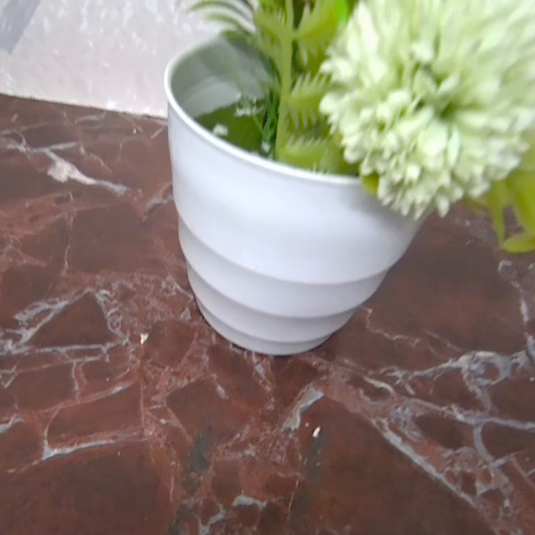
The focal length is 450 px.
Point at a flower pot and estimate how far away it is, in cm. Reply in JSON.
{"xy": [294, 243], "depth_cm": 17.2}
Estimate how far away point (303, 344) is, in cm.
23.8
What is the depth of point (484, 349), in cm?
26.5
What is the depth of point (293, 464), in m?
0.21
